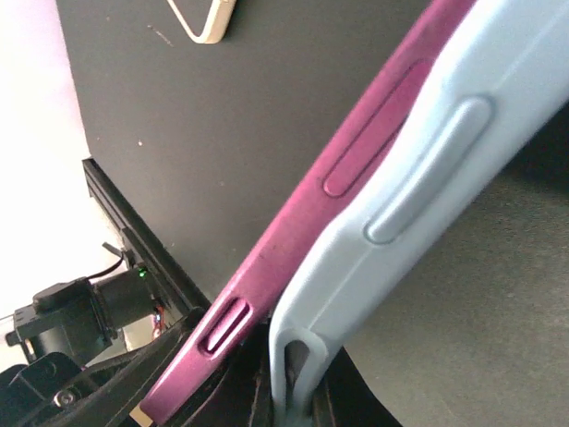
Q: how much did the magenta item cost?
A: Can't tell its price from the photo.
Q: How far from the camera would you say point (196,110) is?
A: Roughly 24.2 cm from the viewpoint.
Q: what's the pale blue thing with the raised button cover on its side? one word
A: Case
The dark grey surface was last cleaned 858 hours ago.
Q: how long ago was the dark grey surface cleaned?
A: 858 hours ago
Q: Can you tell how far the phone case near (423,177) is from the camera?
A: 5.1 cm or so.
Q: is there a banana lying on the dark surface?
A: No, no banana there.
